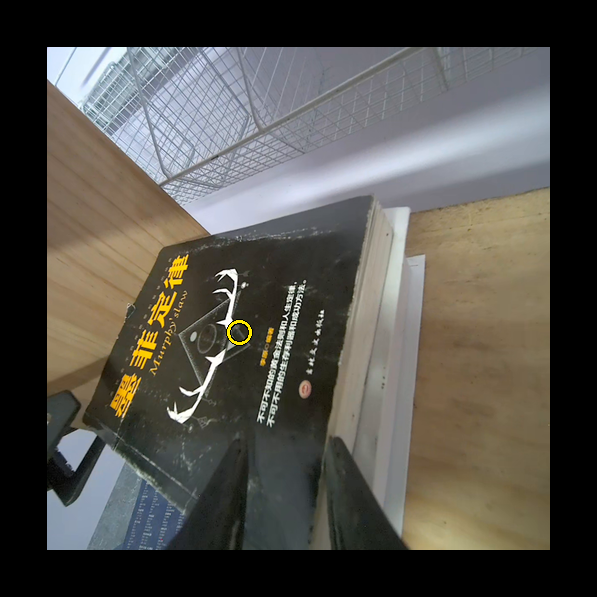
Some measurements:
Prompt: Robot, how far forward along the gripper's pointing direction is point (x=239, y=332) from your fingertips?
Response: 2.5 in

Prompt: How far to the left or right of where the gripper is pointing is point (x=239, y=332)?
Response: left 0.9 in

